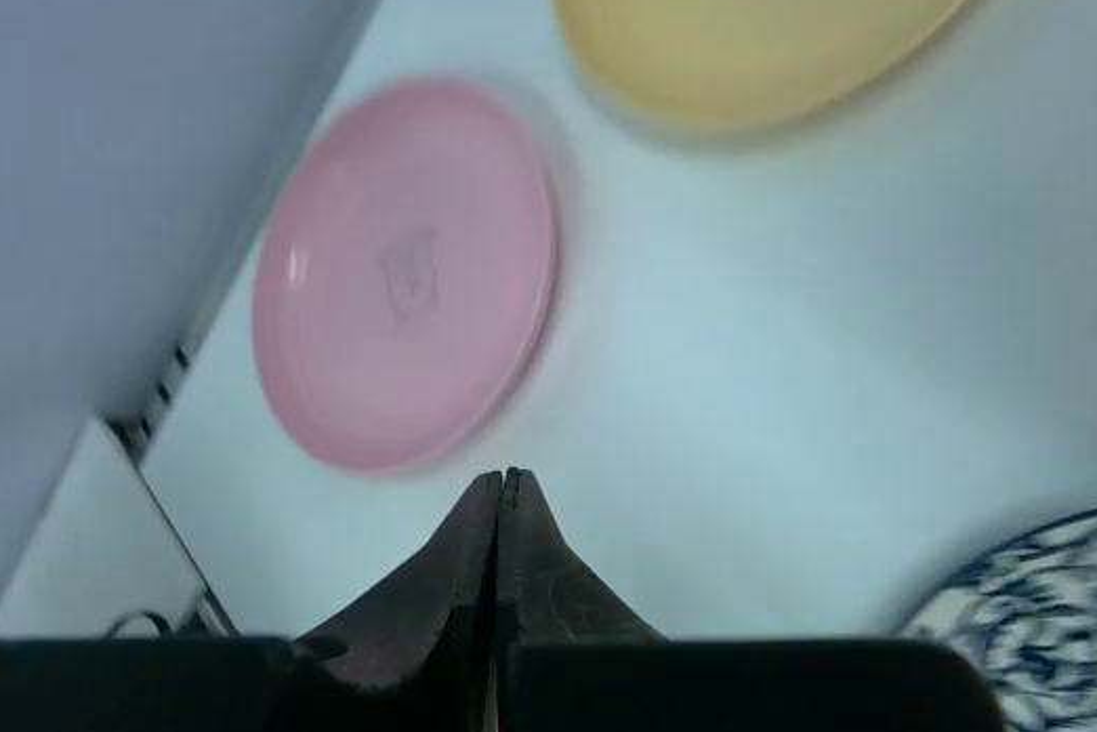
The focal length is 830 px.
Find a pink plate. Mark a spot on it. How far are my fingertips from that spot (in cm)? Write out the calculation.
Where the fingertips would meet: pixel (506, 490), depth ≈ 14.9 cm
Pink plate: pixel (408, 259), depth ≈ 42.1 cm
Ahead = object depth - fingertip depth = 42.1 - 14.9 = 27.2 cm
Right of the fingertips ≈ -5.9 cm
Down from the fingertips ≈ -8.1 cm
Straight-line distance = √(ahead² + right² + down²) = √(27.2² + (-5.9)² + (-8.1)²) = 29.0 cm
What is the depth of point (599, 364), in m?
0.351
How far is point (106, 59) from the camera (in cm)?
46.0
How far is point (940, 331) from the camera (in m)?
0.277
